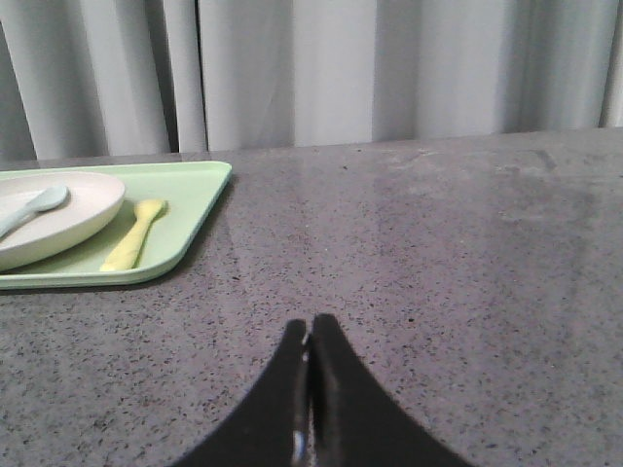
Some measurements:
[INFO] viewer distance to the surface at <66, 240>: 0.362 metres
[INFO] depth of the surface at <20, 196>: 0.494 metres
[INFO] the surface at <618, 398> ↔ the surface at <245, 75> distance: 0.548 metres
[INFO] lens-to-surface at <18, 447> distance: 0.212 metres
